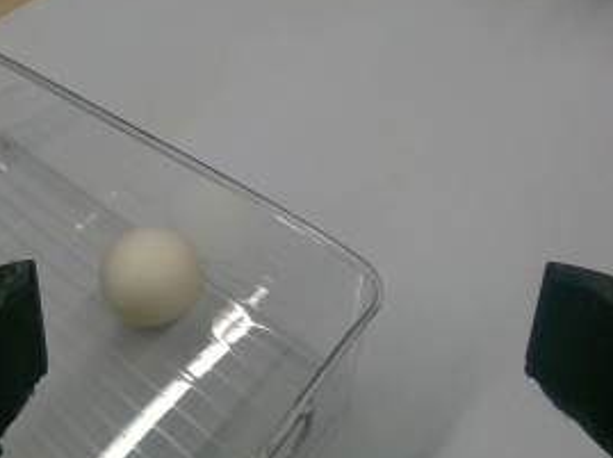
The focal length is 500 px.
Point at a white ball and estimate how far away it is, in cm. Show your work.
Position in the image: (149, 267)
Edge pixels: (101, 276), (199, 276)
Size in the image = 199 − 101 = 98 px
Physical size ≈ 3.9 cm
Distance from the camera = focal length × physical size / size in the image = 500 × 3.9 / 98 = 19.9 cm
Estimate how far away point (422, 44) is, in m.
0.323
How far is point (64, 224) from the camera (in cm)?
25.9
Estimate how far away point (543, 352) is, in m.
0.083
